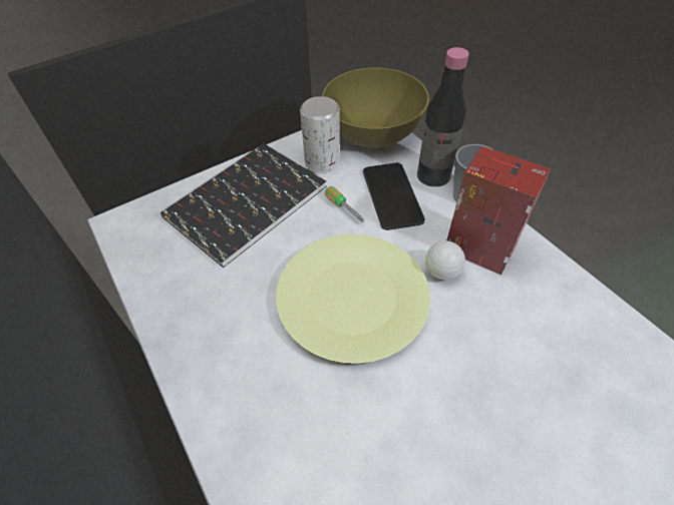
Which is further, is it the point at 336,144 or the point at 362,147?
the point at 362,147

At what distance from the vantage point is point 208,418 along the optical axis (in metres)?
0.578

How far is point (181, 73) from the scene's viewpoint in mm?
1008

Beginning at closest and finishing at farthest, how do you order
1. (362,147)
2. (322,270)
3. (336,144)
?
(322,270)
(336,144)
(362,147)

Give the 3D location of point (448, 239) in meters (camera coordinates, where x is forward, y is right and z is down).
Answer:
(0.717, 0.170, -0.019)

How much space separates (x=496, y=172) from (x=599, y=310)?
253 millimetres

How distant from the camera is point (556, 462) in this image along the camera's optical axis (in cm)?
54.5

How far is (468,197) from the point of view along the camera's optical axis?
0.638 meters

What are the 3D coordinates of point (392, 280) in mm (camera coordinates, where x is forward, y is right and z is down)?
(700, 83, 41)

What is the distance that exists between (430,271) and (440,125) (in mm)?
230

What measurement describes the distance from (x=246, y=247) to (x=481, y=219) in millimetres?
360

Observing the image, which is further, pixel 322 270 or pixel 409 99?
pixel 409 99

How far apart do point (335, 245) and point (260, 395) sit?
256mm

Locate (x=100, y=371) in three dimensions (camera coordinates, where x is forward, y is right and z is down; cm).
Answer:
(59.0, -30.5, 15.3)

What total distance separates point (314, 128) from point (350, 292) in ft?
0.936

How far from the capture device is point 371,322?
25.86 inches

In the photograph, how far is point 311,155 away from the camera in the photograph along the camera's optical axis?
827 mm

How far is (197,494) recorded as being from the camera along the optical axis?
0.834m

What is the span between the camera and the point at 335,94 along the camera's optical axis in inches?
36.14

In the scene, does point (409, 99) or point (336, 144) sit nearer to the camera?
point (336, 144)

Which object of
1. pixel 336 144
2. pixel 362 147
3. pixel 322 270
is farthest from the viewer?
pixel 362 147

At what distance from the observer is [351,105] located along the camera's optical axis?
0.946m

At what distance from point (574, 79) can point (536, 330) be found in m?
1.980
